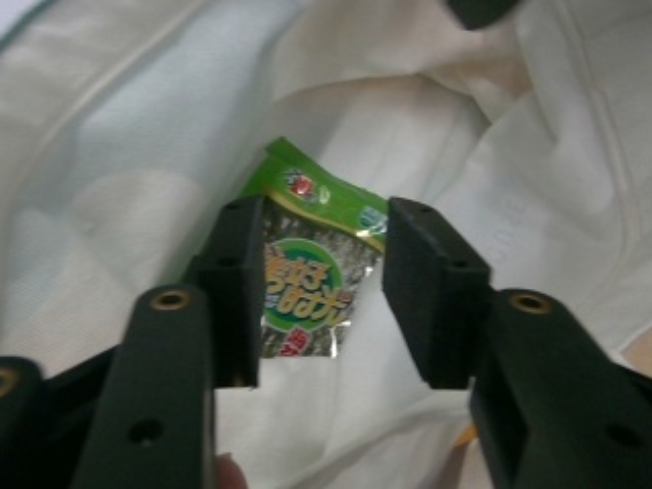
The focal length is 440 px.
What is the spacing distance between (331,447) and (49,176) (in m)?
0.138

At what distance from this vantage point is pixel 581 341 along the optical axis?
0.066m

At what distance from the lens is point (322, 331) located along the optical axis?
22.1 centimetres

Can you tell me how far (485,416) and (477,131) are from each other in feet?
0.844

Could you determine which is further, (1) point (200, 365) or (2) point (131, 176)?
(2) point (131, 176)

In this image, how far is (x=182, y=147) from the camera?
17.9 centimetres

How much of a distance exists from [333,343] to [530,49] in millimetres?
167

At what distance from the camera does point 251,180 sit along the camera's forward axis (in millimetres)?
245

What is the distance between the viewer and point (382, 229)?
9.51 inches

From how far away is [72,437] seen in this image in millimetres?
62

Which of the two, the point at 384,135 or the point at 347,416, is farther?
the point at 384,135

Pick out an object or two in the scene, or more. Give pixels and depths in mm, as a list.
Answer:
- packet (318, 200): 245 mm

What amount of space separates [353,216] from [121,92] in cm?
13.0

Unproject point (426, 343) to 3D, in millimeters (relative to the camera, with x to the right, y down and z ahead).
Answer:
(18, 18, 82)

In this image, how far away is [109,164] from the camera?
0.163m

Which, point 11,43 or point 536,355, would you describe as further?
point 11,43

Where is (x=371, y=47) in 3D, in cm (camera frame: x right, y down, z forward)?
(2.7, -11.6, 26.3)

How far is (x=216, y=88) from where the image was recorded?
18.5 cm
